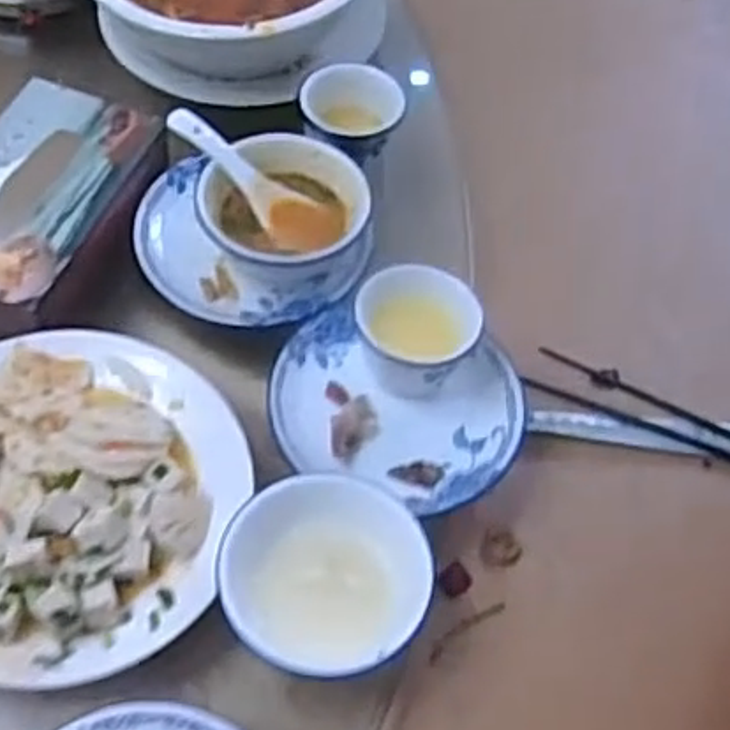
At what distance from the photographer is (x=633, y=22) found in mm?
928

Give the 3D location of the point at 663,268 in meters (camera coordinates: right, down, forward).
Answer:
(0.230, -0.073, 0.795)

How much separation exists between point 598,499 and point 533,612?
8.8cm

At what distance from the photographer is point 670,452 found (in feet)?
2.232

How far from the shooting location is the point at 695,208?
82.1 centimetres

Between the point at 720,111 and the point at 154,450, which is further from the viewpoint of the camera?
the point at 720,111

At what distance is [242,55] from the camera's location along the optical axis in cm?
77.5

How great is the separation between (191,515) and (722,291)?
44.8 centimetres

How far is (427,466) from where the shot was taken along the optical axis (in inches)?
23.92

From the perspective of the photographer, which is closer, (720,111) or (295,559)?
(295,559)

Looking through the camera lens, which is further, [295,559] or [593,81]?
[593,81]

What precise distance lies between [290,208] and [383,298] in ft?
0.370

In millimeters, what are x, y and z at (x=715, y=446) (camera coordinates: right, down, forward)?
(229, 54, 672)

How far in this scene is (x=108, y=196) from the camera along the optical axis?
2.198 ft

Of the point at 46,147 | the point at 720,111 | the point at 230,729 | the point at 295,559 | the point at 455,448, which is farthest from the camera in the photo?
the point at 720,111

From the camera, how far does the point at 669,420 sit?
68.3 cm

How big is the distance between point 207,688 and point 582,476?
0.895 ft

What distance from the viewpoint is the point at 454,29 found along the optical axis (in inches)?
35.54

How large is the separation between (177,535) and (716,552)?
0.315 meters

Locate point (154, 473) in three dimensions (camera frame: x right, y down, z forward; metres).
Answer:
(-0.120, 0.062, 0.570)

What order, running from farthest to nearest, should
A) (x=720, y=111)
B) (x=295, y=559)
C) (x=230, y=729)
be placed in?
(x=720, y=111), (x=295, y=559), (x=230, y=729)

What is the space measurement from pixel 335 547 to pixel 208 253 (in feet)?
0.738

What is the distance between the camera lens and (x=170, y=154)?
2.411 ft
